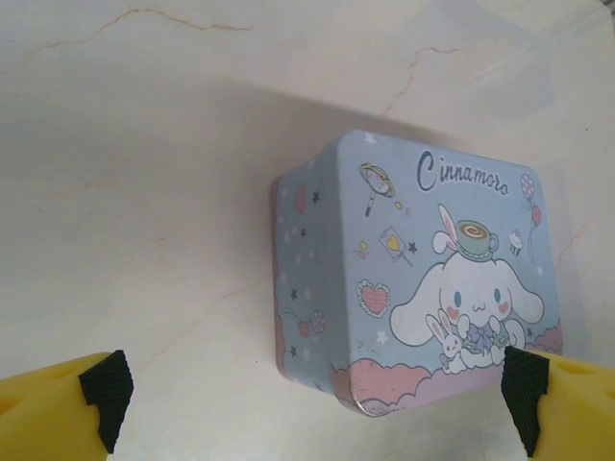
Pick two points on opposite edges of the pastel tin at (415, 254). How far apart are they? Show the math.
Actual span ≈ 12.8 cm
Endpoints: (412, 141), (421, 403)
Span in the image = sqrt((421 - 412)^2 + (403 - 141)^2) = 262 px
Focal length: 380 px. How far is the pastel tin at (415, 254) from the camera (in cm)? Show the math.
Depth = focal length * actual span / span in the image = 380 * 12.8 / 262 = 18.6 cm
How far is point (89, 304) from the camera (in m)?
0.175
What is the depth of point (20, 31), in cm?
17.8
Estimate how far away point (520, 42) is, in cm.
43.9
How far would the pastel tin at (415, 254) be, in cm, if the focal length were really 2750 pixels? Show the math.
Depth = focal length * actual span / span in the image = 2750 * 12.8 / 262 = 134.4 cm
